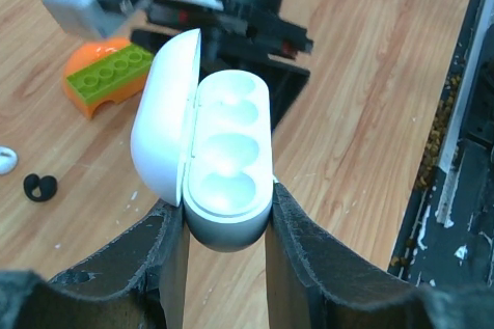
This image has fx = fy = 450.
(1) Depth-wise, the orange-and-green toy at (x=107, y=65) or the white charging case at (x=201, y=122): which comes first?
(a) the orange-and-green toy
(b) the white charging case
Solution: (b) the white charging case
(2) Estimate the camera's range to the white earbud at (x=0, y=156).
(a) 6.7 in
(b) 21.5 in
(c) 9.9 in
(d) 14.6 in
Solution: (d) 14.6 in
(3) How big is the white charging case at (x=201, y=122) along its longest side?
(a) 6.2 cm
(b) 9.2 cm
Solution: (a) 6.2 cm
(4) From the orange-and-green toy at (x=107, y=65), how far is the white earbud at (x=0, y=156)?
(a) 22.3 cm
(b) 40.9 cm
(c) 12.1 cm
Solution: (c) 12.1 cm
